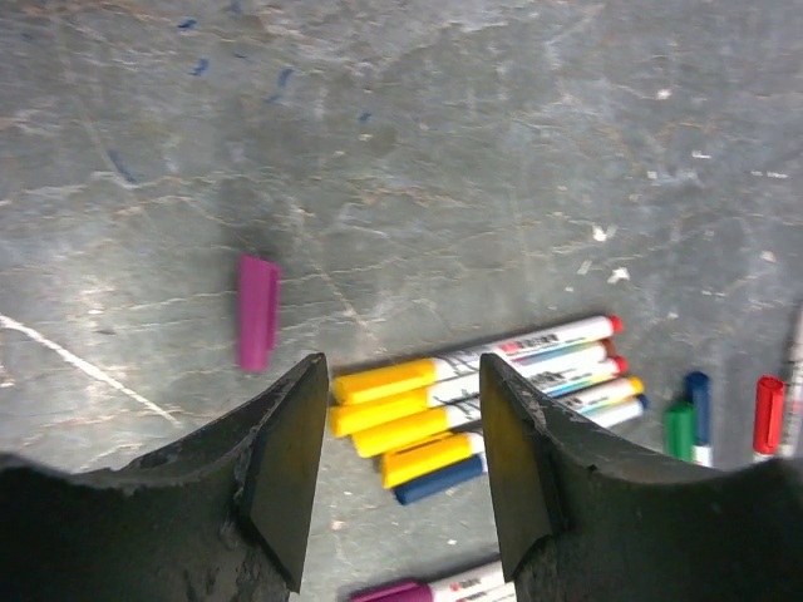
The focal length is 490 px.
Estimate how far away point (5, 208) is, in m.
0.151
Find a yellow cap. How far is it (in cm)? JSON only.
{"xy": [360, 388], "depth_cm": 19.1}
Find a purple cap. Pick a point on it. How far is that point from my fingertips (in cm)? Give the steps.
Where the fingertips would meet: pixel (401, 363), depth ~ 14.9 cm
Purple cap: pixel (260, 276), depth ~ 17.2 cm
Ahead = object depth - fingertip depth = 17.2 - 14.9 = 2.3 cm
Right of the fingertips ~ -5.0 cm
Down from the fingertips ~ -2.8 cm
Total distance = sqrt(ahead**2 + right**2 + down**2) = sqrt(2.3**2 + (-5.0)**2 + (-2.8)**2) = 6.2 cm
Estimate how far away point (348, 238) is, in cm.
19.2
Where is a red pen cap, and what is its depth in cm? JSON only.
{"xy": [771, 388], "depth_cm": 27.6}
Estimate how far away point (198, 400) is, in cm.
18.2
